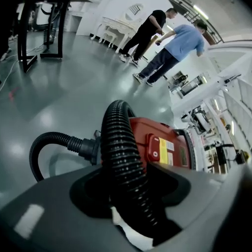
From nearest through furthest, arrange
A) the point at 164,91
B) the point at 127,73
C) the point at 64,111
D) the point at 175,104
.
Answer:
the point at 64,111, the point at 127,73, the point at 175,104, the point at 164,91

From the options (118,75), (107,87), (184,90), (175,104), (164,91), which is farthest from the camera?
(184,90)

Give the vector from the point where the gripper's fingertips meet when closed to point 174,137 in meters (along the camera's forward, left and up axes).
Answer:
(0.076, -0.122, 0.020)

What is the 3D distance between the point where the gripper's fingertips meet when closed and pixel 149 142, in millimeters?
44

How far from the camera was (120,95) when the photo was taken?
815 mm

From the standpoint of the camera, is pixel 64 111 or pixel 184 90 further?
pixel 184 90

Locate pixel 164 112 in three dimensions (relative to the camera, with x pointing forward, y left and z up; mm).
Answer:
(1259, -701, 251)

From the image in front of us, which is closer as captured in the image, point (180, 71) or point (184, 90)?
point (180, 71)

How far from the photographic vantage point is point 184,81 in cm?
294.1

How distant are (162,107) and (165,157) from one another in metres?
1.390

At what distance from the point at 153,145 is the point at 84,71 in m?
1.014

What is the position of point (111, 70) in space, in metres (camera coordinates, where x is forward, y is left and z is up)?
(0.971, 0.230, 0.856)

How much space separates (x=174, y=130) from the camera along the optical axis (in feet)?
0.634

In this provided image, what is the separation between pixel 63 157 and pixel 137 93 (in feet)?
3.596

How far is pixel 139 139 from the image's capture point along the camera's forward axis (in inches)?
5.35

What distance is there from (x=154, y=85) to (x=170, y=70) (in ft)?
10.775

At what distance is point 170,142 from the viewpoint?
0.169 metres

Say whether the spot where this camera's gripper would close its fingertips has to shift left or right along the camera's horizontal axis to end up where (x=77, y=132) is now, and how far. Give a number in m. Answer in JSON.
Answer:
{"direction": "left", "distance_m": 0.330}

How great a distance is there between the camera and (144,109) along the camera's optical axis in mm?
950

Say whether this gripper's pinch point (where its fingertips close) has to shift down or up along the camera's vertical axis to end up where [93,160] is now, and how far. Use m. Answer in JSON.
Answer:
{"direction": "down", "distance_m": 0.042}

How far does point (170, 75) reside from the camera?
349.9cm

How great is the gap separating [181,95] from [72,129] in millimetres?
6936

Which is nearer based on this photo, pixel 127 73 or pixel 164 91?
pixel 127 73

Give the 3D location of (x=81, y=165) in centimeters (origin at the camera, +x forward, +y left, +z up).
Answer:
(37.7, 27.0, -23.3)

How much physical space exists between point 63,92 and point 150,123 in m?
0.704

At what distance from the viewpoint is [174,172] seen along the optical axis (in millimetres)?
70

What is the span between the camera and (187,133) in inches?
6.27
